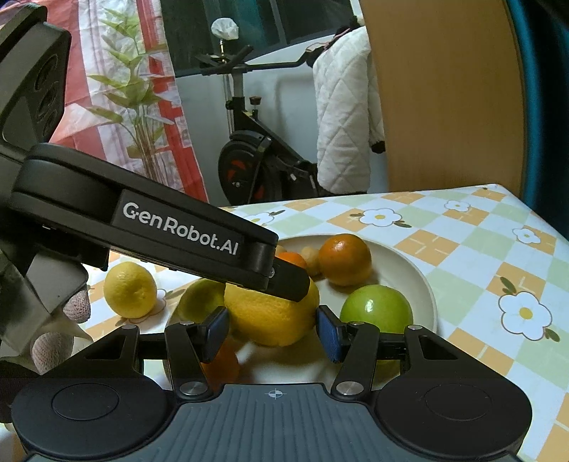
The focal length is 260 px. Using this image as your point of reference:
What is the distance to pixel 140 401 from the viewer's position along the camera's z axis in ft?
0.16

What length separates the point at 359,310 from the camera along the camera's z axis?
0.14 meters

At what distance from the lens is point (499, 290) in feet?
0.55

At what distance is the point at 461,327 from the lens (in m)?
0.15

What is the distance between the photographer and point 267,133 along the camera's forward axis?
1.13 metres

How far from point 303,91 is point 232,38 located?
26.14 inches

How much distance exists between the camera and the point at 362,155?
2.282ft

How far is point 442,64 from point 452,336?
0.48 meters

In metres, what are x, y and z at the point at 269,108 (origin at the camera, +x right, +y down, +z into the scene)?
(-0.032, -0.798, 1.362)

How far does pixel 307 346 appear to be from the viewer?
176 mm

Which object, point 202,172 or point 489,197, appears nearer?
point 489,197

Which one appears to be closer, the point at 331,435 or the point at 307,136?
the point at 331,435

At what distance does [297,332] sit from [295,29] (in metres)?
1.60

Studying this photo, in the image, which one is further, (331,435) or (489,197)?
(489,197)

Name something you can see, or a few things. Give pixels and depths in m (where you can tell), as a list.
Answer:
- green apple [377,309]: 0.136 m
- yellow-green fruit [201,299]

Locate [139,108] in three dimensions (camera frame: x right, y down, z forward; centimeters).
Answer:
(-55.3, -57.7, 87.3)

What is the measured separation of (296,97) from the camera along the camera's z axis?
1231 mm

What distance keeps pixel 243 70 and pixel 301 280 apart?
47.93 inches
